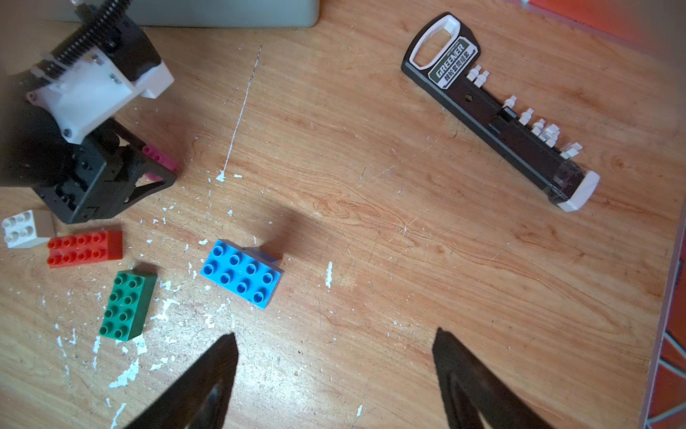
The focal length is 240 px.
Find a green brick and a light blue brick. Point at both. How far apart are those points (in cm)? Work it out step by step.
Green brick: pixel (134, 283), depth: about 26.1 cm
Light blue brick: pixel (246, 271), depth: about 20.3 cm
Offset in the image plane: about 14.6 cm
Depth offset = 26.1 - 20.3 = 5.8 cm
Total distance = sqrt(offset in the image plane^2 + depth offset^2) = sqrt(14.6^2 + 5.8^2) = 15.7 cm
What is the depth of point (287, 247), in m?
0.286
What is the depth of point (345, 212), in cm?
29.2
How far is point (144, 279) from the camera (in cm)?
26.4
